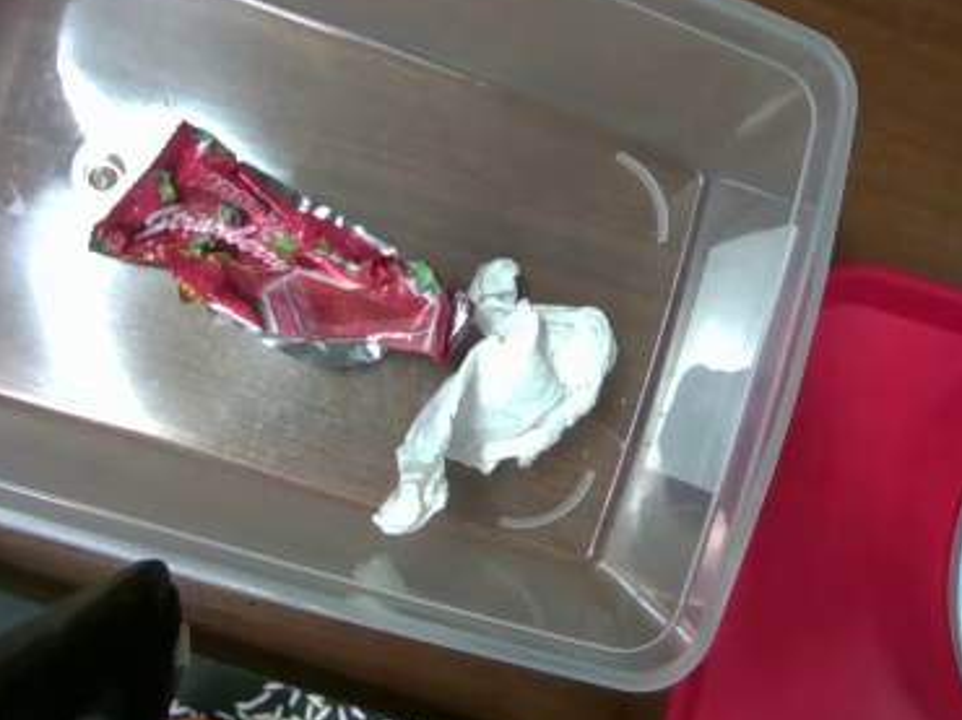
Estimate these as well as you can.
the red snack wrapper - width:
4.6 cm
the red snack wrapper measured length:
11.3 cm
